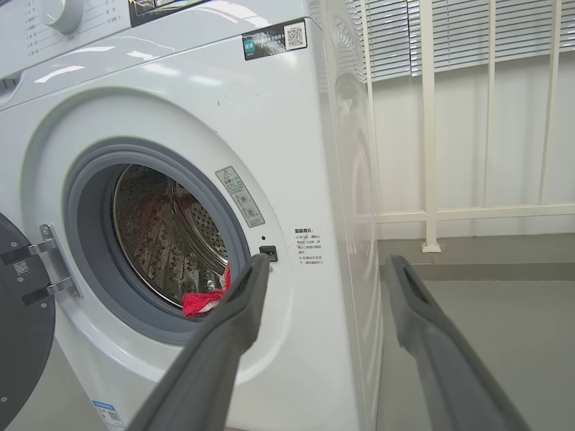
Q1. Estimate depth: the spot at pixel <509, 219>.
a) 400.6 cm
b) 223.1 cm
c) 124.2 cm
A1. c

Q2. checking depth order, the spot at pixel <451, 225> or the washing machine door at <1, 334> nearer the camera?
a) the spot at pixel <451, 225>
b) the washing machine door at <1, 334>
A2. b

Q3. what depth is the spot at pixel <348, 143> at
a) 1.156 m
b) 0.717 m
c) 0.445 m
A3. c

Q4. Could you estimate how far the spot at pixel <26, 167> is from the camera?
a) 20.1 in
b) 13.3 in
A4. a

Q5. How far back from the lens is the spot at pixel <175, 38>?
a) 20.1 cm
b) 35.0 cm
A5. b

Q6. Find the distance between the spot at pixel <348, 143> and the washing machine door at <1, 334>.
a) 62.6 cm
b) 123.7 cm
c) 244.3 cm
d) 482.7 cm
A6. a

